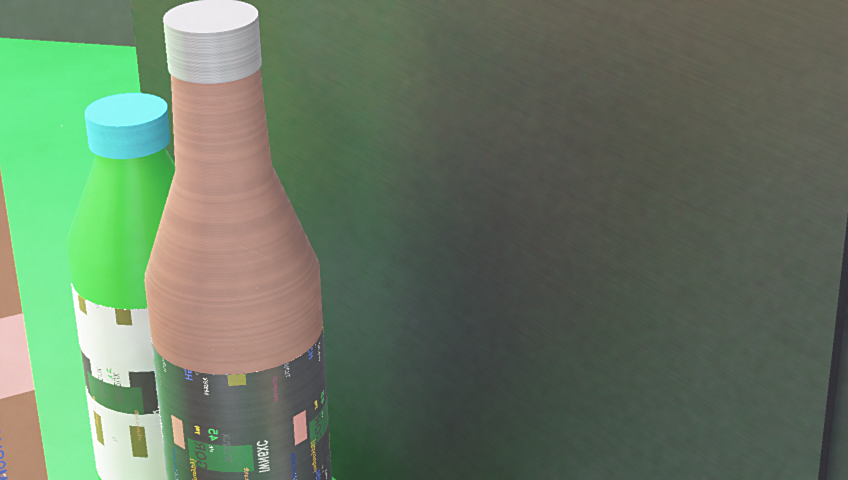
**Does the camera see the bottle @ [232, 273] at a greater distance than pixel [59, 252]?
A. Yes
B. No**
B. No

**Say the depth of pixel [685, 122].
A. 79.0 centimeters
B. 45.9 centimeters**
B. 45.9 centimeters

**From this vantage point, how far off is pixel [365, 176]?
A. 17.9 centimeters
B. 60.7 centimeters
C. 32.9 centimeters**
B. 60.7 centimeters

